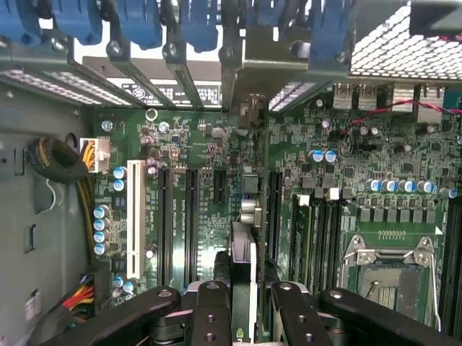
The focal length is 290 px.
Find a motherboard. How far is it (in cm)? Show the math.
Location: (358, 194)
Opposite edges: (96, 190), (447, 212)
Span in pixels = sqrt((447 - 96)^2 + (212 - 190)^2) = 352 px
Physical span: about 27.3 cm
Distance = focal length * physical span / span in pixels = 290 * 27.3 / 352 = 22.5 cm
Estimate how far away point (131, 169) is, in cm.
20.0
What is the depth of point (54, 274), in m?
0.179
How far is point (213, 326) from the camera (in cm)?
7.9
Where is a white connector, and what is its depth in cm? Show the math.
Location: (135, 166)
Opposite edges: (135, 277), (136, 160)
Span in pixels = sqrt((136 - 135)^2 + (277 - 160)^2) = 117 px
Physical span: about 8.5 cm
Distance = focal length * physical span / span in pixels = 290 * 8.5 / 117 = 21.1 cm
